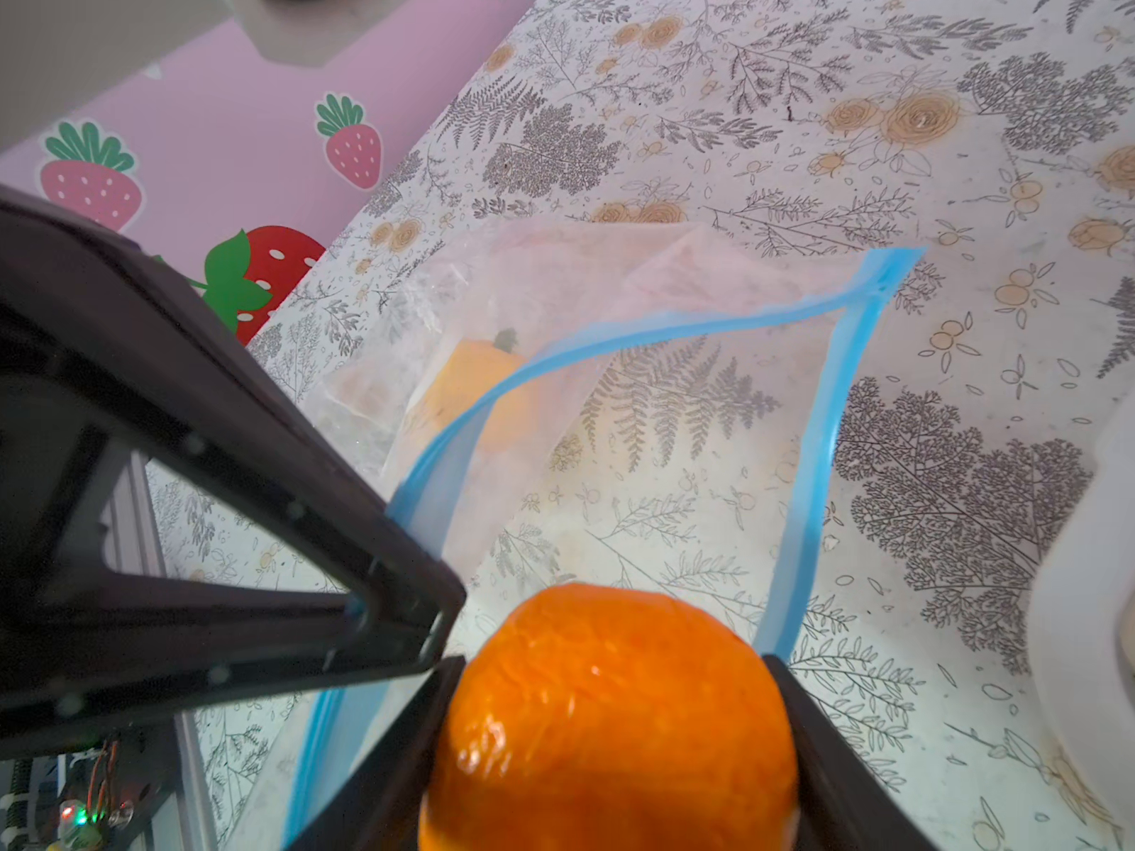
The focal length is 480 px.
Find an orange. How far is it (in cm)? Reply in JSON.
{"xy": [617, 728], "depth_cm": 6.6}
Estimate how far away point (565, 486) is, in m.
0.292
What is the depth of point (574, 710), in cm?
6.8
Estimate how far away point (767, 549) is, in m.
0.231
